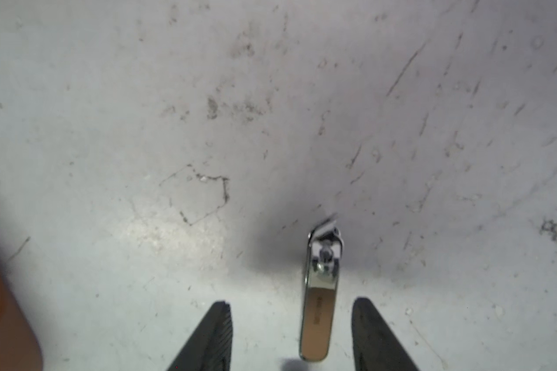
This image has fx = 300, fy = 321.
estimated depth of the bronze clipper:
109 mm
estimated depth of the tabletop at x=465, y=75:
102 mm
the bronze clipper tip-to-tip length:
56 mm
required jaw opening for the bronze clipper:
12 mm
